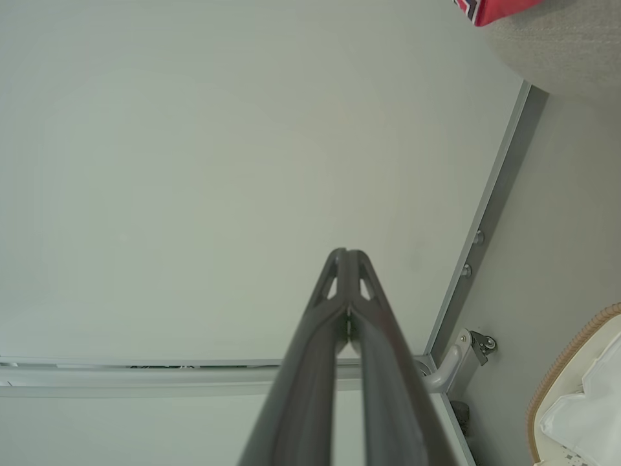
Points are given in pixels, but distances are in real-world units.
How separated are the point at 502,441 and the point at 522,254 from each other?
16.92 inches

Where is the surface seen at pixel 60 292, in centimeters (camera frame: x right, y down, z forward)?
(-56.7, 13.5, 75.1)

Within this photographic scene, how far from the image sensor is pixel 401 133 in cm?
60.3

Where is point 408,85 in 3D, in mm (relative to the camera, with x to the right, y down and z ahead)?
(178, -269, 559)

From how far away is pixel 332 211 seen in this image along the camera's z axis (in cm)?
68.5

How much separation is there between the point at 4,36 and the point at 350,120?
0.573m

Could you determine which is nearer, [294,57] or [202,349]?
[294,57]

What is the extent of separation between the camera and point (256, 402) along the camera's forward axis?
0.761m

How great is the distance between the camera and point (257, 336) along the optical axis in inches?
33.86

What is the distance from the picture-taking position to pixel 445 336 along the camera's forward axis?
0.935 meters

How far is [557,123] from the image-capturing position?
0.560 m

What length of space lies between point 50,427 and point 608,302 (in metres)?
1.075

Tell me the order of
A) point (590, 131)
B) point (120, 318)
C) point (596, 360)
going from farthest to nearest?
point (120, 318), point (590, 131), point (596, 360)

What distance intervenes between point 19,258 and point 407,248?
848 millimetres

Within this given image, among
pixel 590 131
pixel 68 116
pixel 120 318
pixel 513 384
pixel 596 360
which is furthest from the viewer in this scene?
pixel 120 318

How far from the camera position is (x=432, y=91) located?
0.564 meters

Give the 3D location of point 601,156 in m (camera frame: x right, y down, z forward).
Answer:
(0.474, -0.125, 0.467)

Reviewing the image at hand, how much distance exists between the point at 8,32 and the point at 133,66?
0.187 metres

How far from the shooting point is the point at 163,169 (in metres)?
0.624

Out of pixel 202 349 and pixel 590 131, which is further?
pixel 202 349

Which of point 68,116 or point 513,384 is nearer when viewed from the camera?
point 68,116

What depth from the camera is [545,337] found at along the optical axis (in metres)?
0.568

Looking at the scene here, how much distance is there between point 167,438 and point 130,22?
0.783 meters
